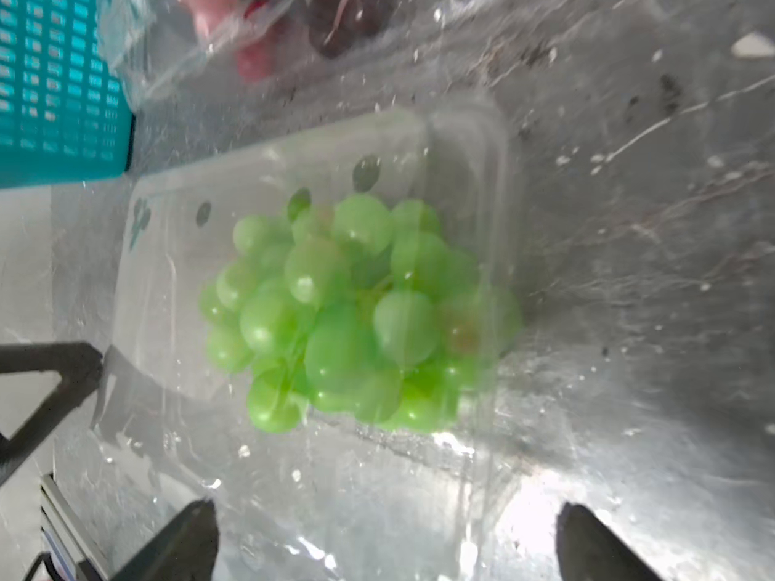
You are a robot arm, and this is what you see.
Seen from the gripper's frame, the fingertips reach the teal basket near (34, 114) by moving 25.9 centimeters left, 5.8 centimeters up and 25.3 centimeters forward.
